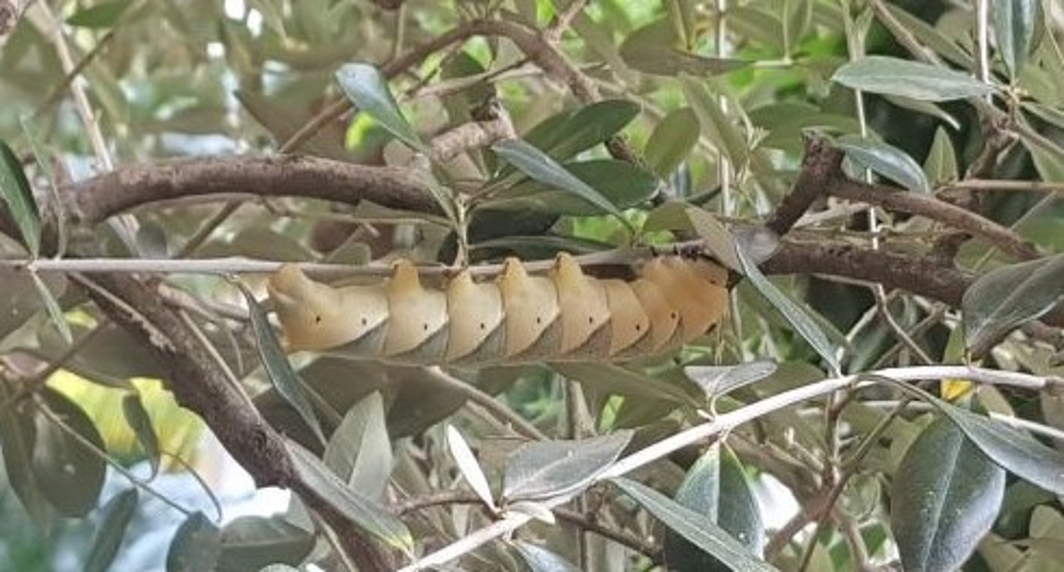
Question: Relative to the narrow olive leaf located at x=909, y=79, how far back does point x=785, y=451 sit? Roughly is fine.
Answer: 16 centimeters

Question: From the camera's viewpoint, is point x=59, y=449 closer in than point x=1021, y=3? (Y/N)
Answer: N

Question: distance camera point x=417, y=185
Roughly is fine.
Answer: 70 centimeters

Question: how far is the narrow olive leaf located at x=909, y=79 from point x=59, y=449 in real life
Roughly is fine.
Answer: 36 centimeters

